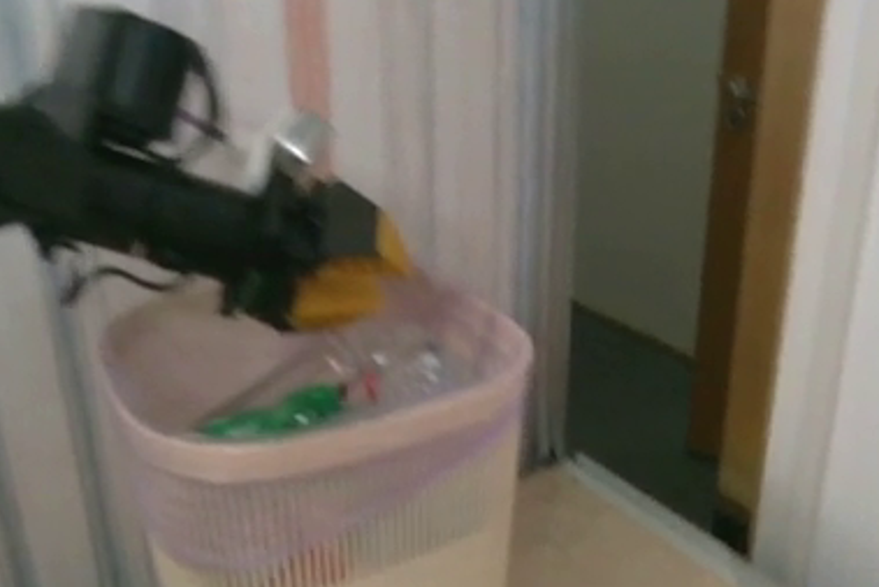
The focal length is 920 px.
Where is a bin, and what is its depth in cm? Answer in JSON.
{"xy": [332, 560], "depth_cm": 49.2}
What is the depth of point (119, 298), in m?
0.741
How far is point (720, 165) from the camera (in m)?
2.222
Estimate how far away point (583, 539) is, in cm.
87.8
